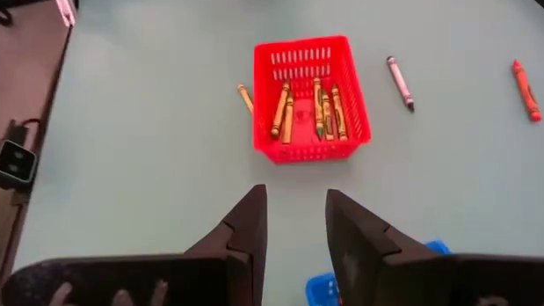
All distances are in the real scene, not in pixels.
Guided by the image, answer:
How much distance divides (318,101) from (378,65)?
0.108 m

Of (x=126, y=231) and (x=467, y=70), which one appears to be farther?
(x=467, y=70)

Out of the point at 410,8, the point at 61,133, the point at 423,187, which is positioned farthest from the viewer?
the point at 410,8

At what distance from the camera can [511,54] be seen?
0.371 metres

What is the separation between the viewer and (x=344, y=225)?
84 millimetres

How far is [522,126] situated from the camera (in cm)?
31.8

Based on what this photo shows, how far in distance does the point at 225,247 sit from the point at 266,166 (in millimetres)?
270

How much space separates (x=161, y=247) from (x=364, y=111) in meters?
0.251

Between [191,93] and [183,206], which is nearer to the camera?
[183,206]

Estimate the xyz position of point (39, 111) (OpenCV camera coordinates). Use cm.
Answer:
(-34.6, -6.2, 42.0)

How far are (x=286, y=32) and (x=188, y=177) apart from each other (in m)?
0.269

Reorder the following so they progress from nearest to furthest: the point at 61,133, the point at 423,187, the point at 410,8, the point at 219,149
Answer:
the point at 423,187
the point at 219,149
the point at 61,133
the point at 410,8

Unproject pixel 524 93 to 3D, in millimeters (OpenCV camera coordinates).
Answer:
(296, -70, 334)

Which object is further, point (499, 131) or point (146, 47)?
point (146, 47)

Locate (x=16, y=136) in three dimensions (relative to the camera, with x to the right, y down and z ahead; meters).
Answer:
(-0.322, -0.020, 0.354)

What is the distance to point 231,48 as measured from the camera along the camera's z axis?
0.440m

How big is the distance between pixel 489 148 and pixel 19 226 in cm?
53.9

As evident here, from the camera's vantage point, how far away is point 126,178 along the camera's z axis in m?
0.344

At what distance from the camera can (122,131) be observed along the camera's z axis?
380 millimetres

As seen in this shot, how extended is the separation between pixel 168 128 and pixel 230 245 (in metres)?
0.341

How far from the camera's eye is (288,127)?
34.1 centimetres

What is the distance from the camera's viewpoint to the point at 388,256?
0.061 meters

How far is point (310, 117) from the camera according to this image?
1.172 ft
